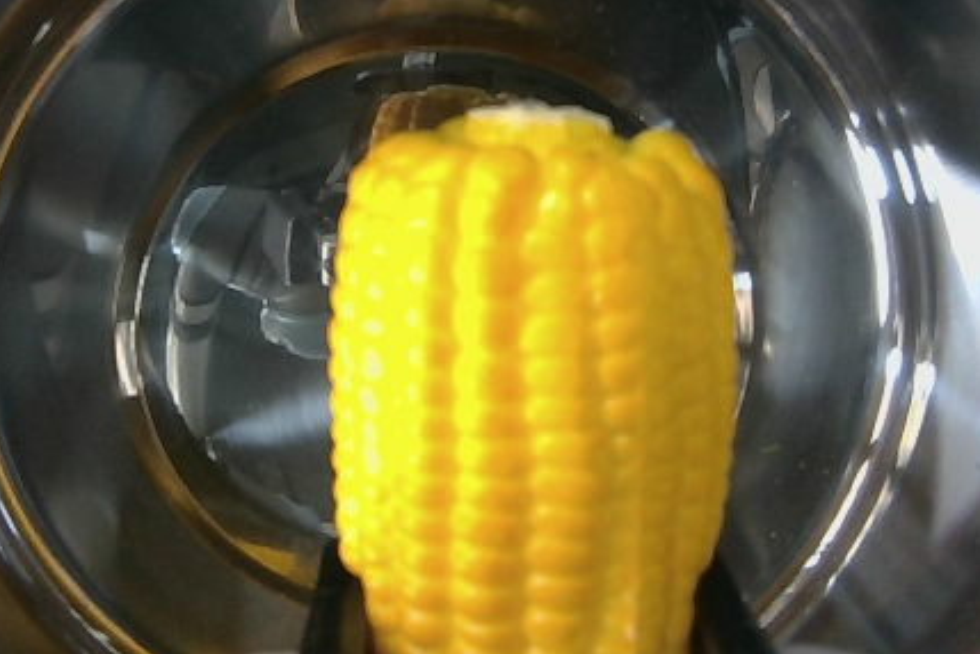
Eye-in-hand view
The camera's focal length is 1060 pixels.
### How far do you have to raise or lower the gripper, in its own frame, to point straight at the corn at <535, 355>, in millimeters?
Offset is 45mm up.

